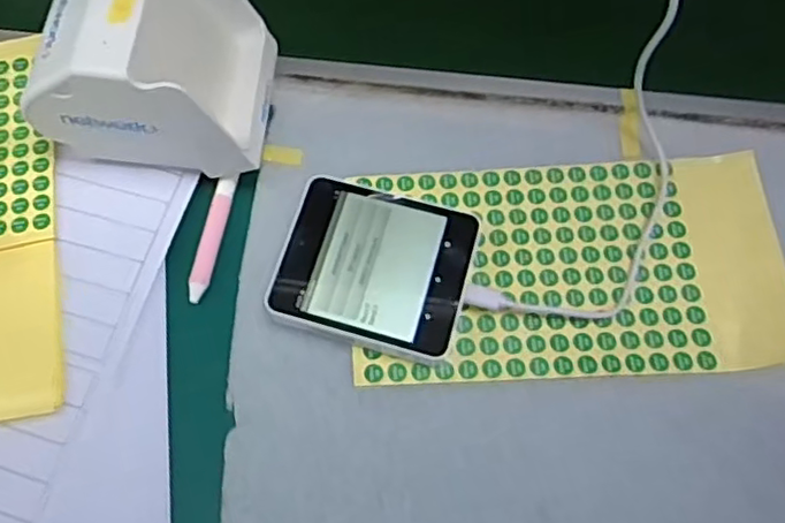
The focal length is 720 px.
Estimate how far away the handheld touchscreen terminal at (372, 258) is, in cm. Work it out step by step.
Opposite edges: (285, 243), (463, 293)
True size ~ 9.8 cm
Size in the image = sqrt((463 - 285)**2 + (293 - 243)**2) = 185 px
Depth = focal length * true size / size in the image = 720 * 9.8 / 185 = 38.1 cm
